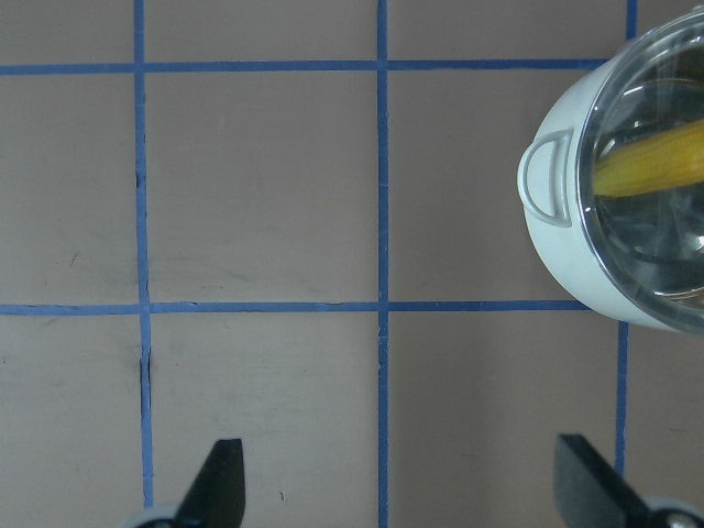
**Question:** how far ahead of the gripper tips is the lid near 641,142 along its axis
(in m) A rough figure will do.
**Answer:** ~0.28 m

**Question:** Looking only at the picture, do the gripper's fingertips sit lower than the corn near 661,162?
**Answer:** yes

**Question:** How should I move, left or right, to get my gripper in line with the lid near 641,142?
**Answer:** right

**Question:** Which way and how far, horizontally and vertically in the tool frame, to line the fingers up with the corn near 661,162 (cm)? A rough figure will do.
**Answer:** right 24 cm, up 11 cm

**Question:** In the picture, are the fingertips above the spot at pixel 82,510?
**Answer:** yes

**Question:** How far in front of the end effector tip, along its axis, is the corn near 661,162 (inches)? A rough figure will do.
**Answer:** ~10 in

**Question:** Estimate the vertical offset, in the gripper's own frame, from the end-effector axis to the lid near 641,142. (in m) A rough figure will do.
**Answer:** up 0.13 m

